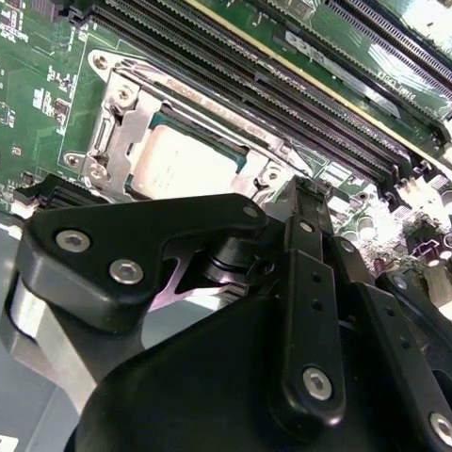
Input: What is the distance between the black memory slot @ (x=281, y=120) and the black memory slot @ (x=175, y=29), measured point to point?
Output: 5.0 centimeters
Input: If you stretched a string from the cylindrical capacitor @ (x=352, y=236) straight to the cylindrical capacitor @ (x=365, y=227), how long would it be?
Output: 1.4 centimeters
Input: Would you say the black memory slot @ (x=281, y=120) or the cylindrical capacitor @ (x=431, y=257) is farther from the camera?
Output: The cylindrical capacitor
